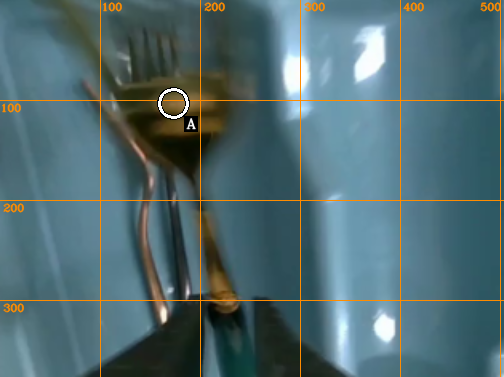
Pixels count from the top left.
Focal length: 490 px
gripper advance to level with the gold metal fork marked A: 10.9cm
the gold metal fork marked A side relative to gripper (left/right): left
